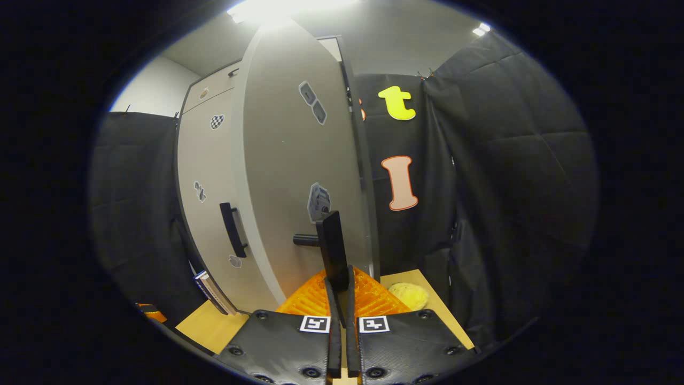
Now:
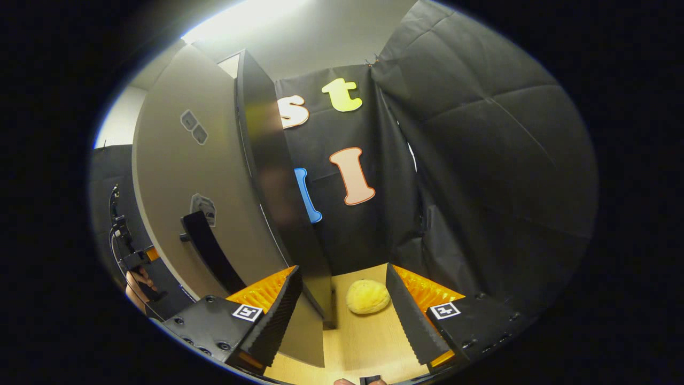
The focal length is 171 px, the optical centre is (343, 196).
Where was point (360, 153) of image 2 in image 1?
[410, 162]
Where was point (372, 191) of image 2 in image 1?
[415, 200]
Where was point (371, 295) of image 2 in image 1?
[414, 297]
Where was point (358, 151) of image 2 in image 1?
[408, 160]
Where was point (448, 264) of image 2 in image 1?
[469, 274]
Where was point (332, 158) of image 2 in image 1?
[384, 163]
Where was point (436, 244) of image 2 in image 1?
[463, 255]
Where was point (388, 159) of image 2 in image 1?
[433, 171]
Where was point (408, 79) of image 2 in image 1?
[465, 102]
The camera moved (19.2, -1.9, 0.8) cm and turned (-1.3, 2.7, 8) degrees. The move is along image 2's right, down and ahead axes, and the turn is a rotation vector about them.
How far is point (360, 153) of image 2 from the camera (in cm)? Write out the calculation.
Match in image 1: (410, 162)
Lens distortion: too large to triangulate
Estimated depth: about 84.8 cm
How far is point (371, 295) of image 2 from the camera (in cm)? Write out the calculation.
Match in image 1: (414, 297)
Lens distortion: too large to triangulate
Estimated depth: about 49.9 cm
